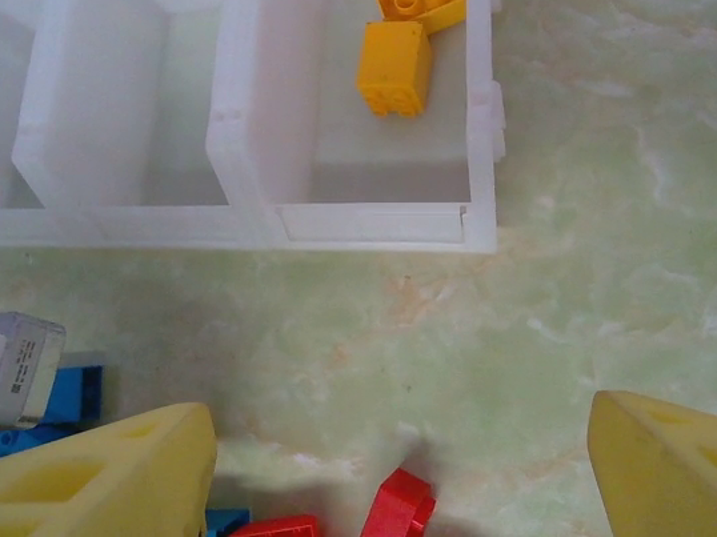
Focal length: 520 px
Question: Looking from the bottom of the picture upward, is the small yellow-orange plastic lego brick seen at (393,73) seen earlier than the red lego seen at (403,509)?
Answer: No.

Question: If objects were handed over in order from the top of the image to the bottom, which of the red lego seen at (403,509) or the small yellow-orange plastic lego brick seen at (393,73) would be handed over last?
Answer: The red lego.

